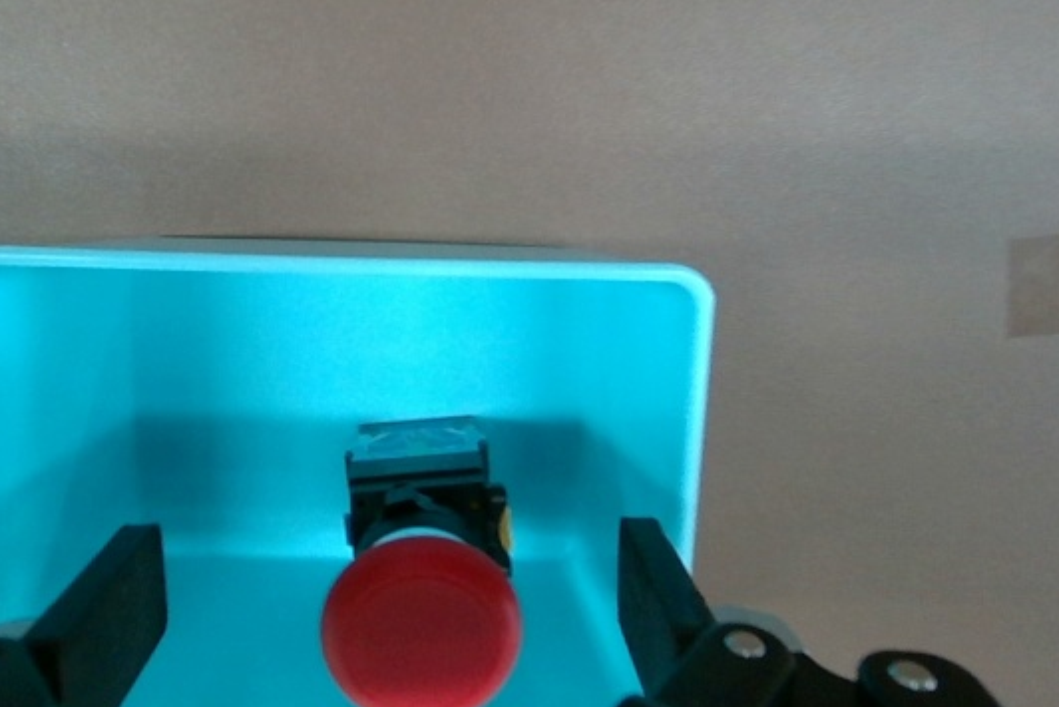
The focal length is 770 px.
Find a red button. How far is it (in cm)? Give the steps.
Pixel: (423, 618)
Opposite edges: (323, 626), (520, 626)
Apparent size = 520 − 323 = 197 px
Actual size ≈ 3.6 cm
Depth = focal length × actual size / apparent size = 770 × 3.6 / 197 = 14.1 cm
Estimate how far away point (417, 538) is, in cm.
14.5
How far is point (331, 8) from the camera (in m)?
0.202
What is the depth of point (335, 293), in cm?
21.2
